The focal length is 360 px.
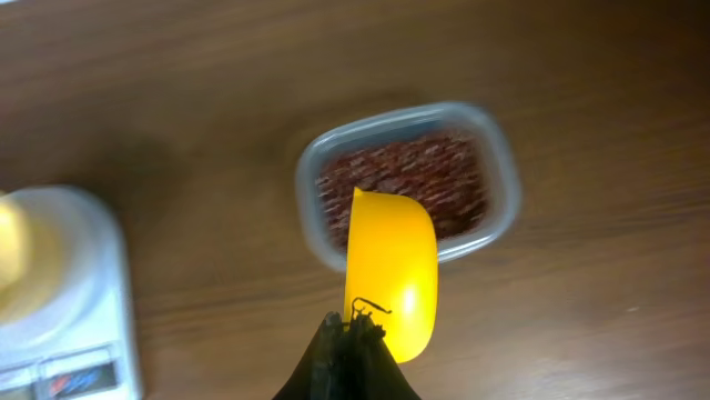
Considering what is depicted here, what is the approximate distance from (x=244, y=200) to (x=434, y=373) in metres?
0.238

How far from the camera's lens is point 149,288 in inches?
13.69

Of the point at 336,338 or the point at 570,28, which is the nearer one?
the point at 336,338

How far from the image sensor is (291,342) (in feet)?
1.075

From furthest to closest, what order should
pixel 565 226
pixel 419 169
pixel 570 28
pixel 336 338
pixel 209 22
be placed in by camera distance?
pixel 209 22 > pixel 570 28 > pixel 565 226 > pixel 419 169 > pixel 336 338

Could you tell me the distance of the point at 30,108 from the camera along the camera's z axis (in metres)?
0.399

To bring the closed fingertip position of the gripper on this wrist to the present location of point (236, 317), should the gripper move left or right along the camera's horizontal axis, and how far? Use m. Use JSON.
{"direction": "left", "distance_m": 0.108}

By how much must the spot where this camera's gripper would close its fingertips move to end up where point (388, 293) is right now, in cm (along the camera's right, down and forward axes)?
(1.1, -0.7, 1.3)

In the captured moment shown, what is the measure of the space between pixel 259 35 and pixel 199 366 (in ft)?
1.125

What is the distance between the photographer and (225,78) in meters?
0.387

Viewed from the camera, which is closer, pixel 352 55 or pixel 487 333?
pixel 487 333

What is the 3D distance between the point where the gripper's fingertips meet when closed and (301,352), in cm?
25.7

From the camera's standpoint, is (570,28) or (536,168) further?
(570,28)

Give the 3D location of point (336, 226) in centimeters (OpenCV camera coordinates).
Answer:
(-1.3, 2.2, 29.9)

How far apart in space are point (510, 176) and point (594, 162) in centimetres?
13.3

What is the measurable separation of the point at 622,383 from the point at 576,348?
4.4cm

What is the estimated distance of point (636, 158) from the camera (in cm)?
33.7

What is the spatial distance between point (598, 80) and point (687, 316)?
228 millimetres

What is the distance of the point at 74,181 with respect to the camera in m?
0.377

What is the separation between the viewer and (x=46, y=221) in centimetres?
32.0

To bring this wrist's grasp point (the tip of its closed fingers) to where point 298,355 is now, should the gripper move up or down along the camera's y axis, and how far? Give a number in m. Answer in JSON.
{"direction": "down", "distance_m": 0.106}

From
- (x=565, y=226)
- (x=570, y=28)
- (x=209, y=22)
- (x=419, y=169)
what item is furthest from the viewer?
(x=209, y=22)

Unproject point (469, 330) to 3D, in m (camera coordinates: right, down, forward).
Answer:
(0.104, 0.116, 0.318)

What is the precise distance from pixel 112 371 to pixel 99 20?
0.383 m

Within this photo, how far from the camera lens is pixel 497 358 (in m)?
0.312

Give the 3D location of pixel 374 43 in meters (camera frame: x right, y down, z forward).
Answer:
(0.024, -0.165, 0.382)

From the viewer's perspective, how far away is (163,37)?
0.404 m
